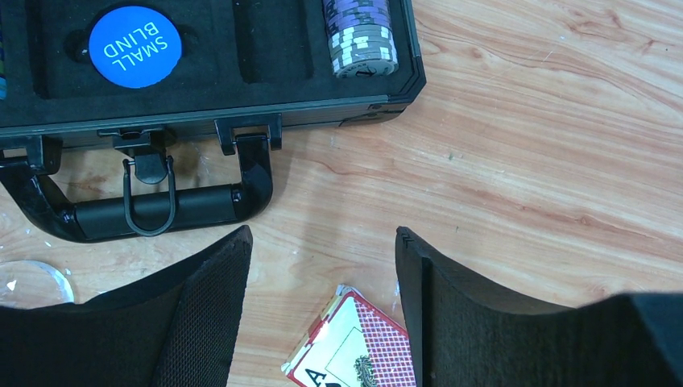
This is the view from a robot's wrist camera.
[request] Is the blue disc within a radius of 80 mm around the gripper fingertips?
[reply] No
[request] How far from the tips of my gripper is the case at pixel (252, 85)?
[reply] 99 mm
